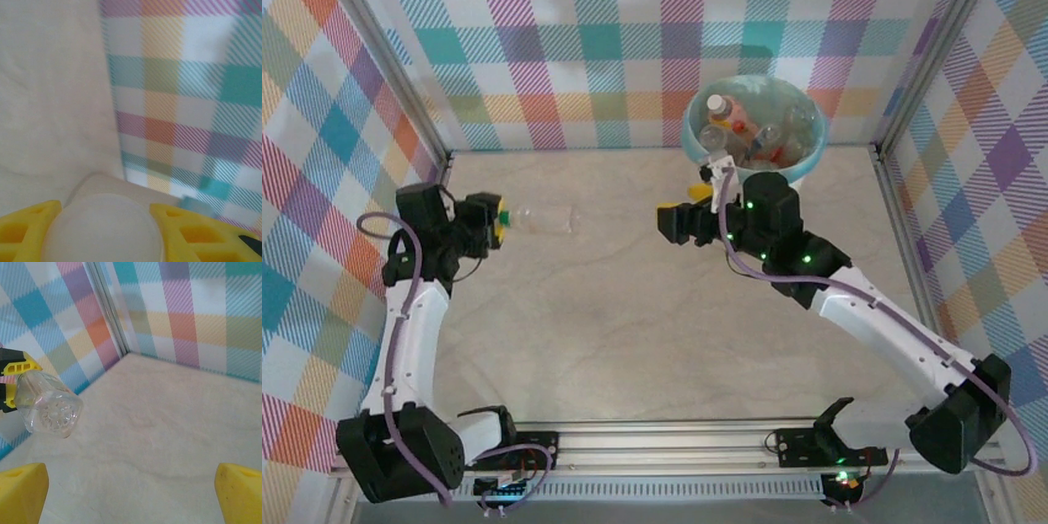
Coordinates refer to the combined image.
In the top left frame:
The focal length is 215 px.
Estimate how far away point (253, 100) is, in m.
0.43
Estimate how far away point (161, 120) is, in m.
0.59
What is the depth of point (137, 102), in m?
0.60
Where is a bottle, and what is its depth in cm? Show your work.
Location: (102, 227)
Opposite edges: (60, 214), (162, 239)
Size in pixels = sqrt((162 - 60)**2 + (239 - 214)**2) = 105 px
Physical size ~ 3.7 cm
Depth = focal length * physical size / size in pixels = 215 * 3.7 / 105 = 7.6 cm
